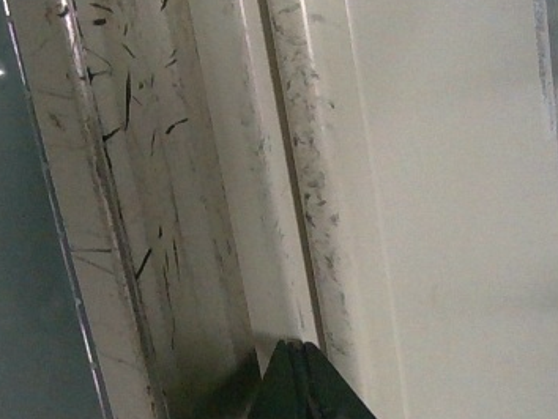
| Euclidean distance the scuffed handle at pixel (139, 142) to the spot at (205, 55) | 1.8 centimetres |
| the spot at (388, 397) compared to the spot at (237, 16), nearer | the spot at (237, 16) |
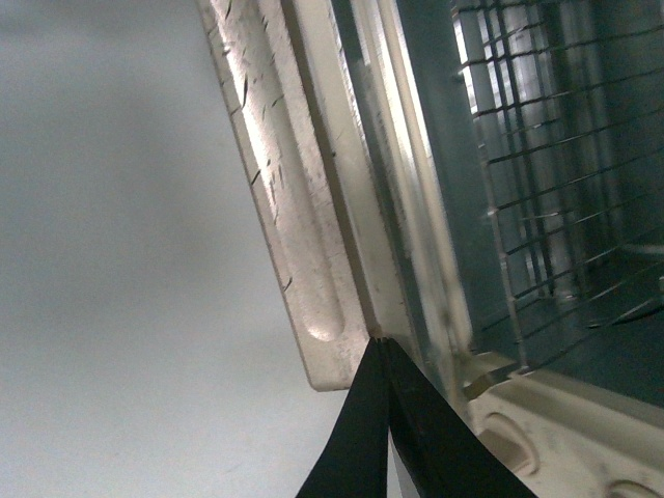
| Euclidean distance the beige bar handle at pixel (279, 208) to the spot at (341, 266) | 2.0 centimetres |
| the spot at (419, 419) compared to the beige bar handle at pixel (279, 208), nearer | the spot at (419, 419) |
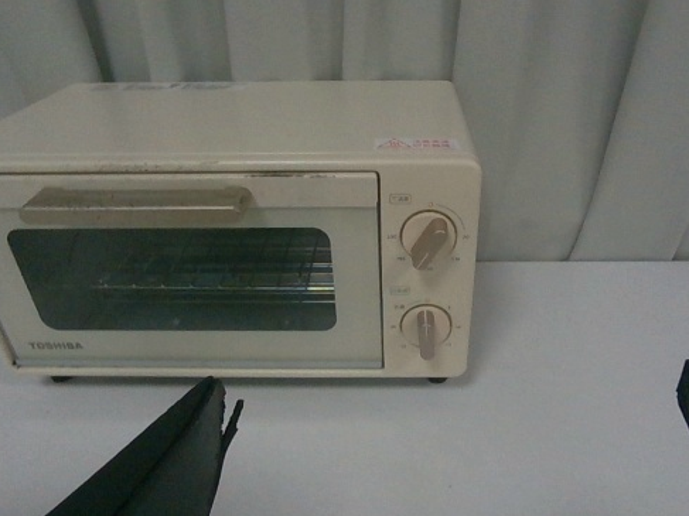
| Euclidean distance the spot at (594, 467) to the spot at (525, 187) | 28.2 centimetres |
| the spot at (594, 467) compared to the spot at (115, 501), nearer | the spot at (115, 501) |
